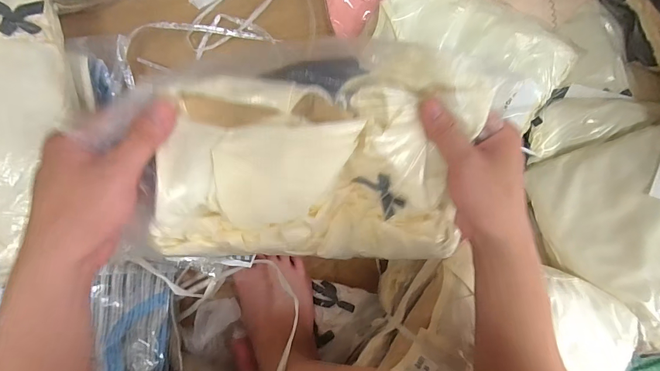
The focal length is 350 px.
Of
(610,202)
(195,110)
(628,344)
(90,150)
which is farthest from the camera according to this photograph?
(610,202)

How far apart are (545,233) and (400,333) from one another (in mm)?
241

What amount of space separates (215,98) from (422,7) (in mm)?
323

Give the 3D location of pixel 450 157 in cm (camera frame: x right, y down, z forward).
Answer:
(9.2, -2.2, 26.8)

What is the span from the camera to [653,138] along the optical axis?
43.0 centimetres

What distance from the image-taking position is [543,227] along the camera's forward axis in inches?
18.27

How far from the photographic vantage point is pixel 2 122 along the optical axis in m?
0.31

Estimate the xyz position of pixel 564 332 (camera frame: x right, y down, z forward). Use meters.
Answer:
(0.254, 0.160, 0.379)

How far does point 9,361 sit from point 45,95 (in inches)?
9.11

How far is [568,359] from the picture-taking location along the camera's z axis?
14.85 inches

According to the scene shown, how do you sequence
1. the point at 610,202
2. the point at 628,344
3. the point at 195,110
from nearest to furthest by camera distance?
the point at 195,110 → the point at 628,344 → the point at 610,202

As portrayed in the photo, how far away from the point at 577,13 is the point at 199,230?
1.800ft

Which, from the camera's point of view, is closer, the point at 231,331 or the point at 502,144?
the point at 502,144

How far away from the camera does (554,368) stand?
0.28 metres

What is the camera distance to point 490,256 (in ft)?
0.92

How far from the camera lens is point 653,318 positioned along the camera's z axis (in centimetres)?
40.0

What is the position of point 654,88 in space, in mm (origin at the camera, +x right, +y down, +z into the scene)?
(437, -130, 471)

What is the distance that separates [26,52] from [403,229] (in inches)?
14.64

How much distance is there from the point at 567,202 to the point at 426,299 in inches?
9.23

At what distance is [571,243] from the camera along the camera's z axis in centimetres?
44.5

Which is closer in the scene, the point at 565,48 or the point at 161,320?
the point at 161,320

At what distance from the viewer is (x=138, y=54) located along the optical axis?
1.438ft

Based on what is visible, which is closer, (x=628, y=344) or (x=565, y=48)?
(x=628, y=344)
